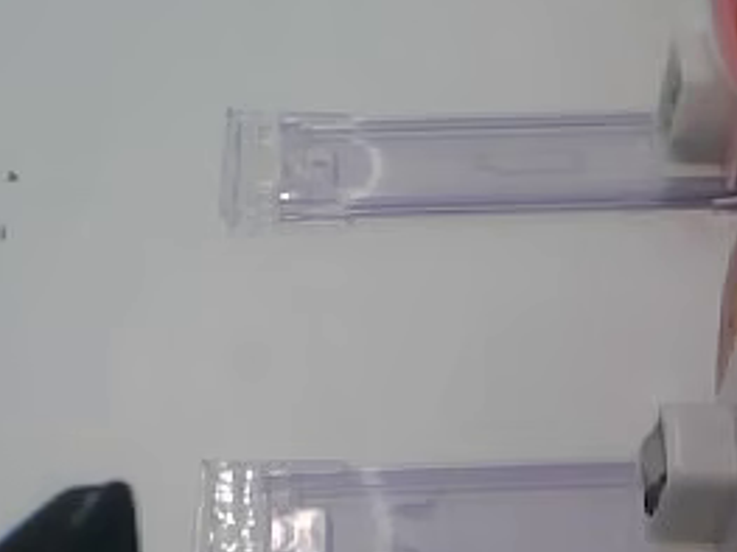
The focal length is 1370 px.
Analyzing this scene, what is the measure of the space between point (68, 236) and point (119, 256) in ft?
0.055

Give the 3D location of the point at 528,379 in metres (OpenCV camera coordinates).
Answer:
(0.042, 0.027, 0.359)

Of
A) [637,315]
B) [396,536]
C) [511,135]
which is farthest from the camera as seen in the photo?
[511,135]

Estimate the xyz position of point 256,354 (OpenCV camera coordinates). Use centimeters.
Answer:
(-2.9, 2.1, 36.8)

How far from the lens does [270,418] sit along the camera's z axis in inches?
14.05

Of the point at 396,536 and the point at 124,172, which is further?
the point at 124,172

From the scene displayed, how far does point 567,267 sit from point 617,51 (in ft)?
0.275

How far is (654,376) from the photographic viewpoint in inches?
14.06

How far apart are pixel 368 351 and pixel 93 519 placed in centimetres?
25.0

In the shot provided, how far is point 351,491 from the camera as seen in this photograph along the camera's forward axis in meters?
0.344

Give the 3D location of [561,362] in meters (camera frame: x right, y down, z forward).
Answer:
(0.051, 0.023, 0.361)

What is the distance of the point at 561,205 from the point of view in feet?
1.279

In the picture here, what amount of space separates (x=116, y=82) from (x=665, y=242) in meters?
0.174

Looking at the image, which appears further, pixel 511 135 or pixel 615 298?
pixel 511 135

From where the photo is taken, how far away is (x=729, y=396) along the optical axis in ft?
0.999

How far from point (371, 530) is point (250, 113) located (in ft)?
0.458

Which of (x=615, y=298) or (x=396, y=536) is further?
(x=615, y=298)

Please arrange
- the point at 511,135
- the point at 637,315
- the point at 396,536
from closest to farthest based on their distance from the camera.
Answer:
1. the point at 396,536
2. the point at 637,315
3. the point at 511,135

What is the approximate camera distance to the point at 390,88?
41.8 centimetres

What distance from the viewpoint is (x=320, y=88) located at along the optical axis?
419 millimetres

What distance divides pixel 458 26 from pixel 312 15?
47 millimetres

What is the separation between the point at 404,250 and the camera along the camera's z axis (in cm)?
38.4

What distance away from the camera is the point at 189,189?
40.1cm
